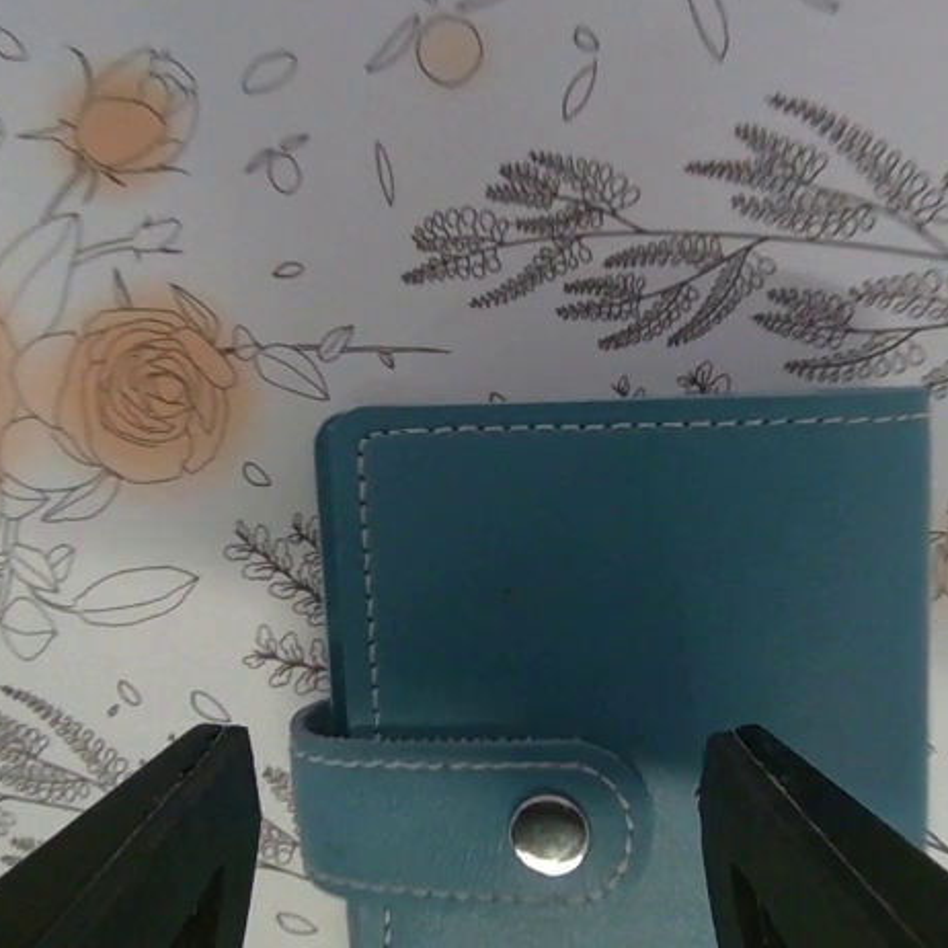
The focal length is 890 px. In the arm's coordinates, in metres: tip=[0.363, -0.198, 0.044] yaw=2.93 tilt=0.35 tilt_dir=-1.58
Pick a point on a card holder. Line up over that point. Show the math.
Card holder: at (626, 569)
Where the gripper would land: (491, 720)
Offset right in the image ≈ 0.016 m
Offset up in the image ≈ 0.019 m
Image right, in the arm's axes = (cos(yaw), sin(yaw)) = (cos(2.93), sin(2.93)) = (-0.978, 0.210)
Image up, in the arm's axes = (-sin(yaw), cos(yaw)) = (-0.210, -0.978)
Move = offset right · image right + offset up · image up = 0.016 · (-0.978, 0.210) + 0.019 · (-0.210, -0.978) = (-0.020, -0.015) m
Target = tip + move = (0.363, -0.198) + (-0.020, -0.015) = (0.343, -0.213) m
Distance to move = √((-0.020)² + (-0.015)²) = 0.025 m
Lined up before moving (within 0.02 m)? 0.025 ≥ 0.02, so no
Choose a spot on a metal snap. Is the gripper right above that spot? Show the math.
Metal snap: at (548, 823)
Where the gripper would land: (491, 720)
Offset right in the image ≈ 0.006 m
Offset up in the image ≈ -0.011 m
Image right, in the arm's axes = (cos(yaw), sin(yaw)) = (cos(2.93), sin(2.93)) = (-0.978, 0.210)
Image up, in the arm's axes = (-sin(yaw), cos(yaw)) = (-0.210, -0.978)
Move = offset right · image right + offset up · image up = 0.006 · (-0.978, 0.210) + (-0.011) · (-0.210, -0.978) = (-0.004, 0.012) m
Target = tip + move = (0.363, -0.198) + (-0.004, 0.012) = (0.359, -0.186) m
Distance to move = √((-0.004)² + 0.012²) = 0.013 m
Lined up (within 0.02 m)? 0.013 < 0.02, so yes
